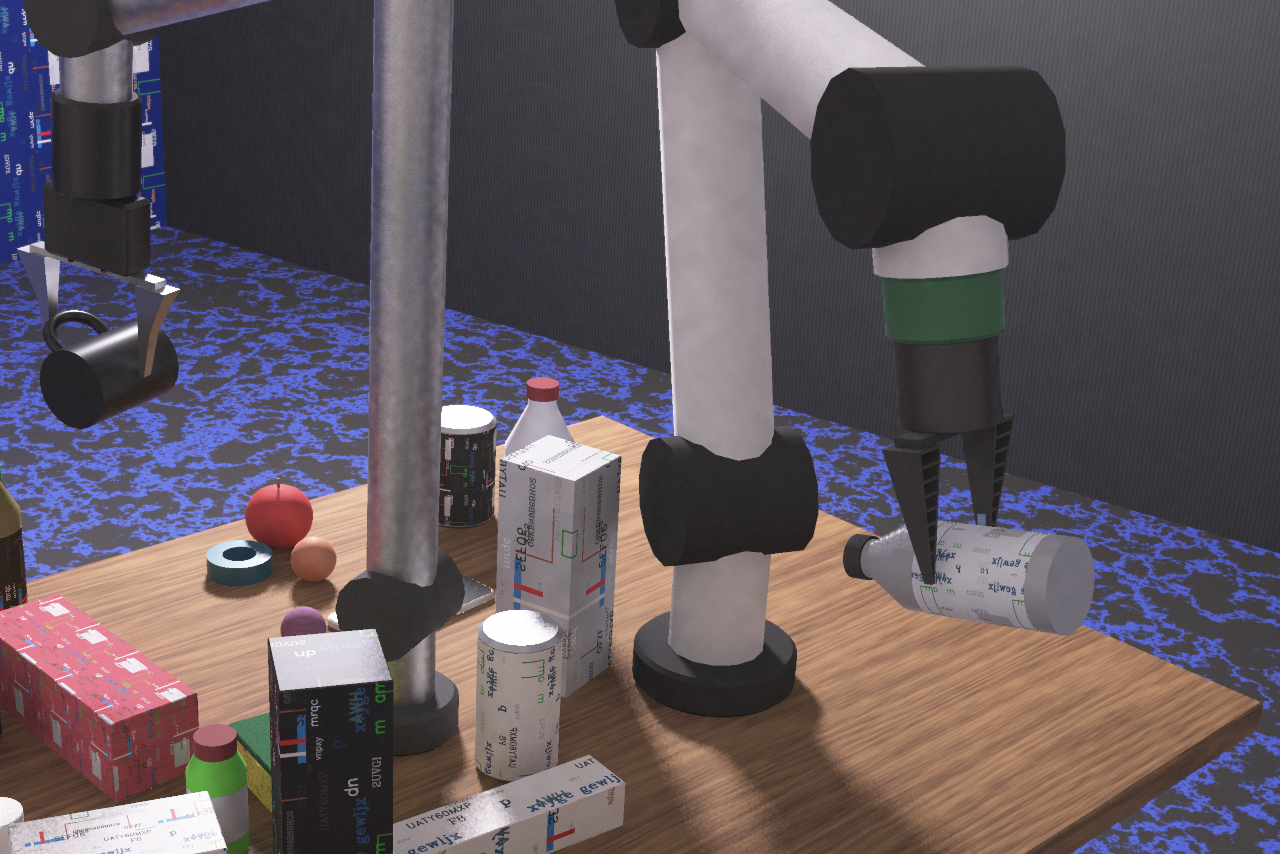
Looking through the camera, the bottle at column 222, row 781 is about 1.3 m away.
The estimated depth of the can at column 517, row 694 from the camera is 1.4 m.
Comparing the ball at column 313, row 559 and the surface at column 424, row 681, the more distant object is the ball at column 313, row 559.
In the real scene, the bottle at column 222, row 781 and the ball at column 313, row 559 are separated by 0.4 m, point to point.
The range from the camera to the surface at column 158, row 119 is 5.5 m.
